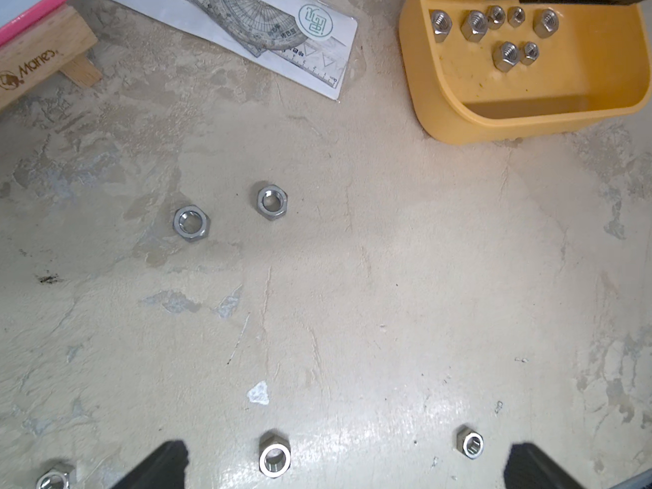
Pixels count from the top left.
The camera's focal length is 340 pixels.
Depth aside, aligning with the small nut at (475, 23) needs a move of 12.4 cm right and 14.2 cm up.
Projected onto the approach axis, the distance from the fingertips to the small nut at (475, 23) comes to 34.7 cm.
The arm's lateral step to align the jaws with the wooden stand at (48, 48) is 17.9 cm left.
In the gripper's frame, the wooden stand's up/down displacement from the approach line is 10.7 cm up.
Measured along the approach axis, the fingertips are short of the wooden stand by 16.9 cm.
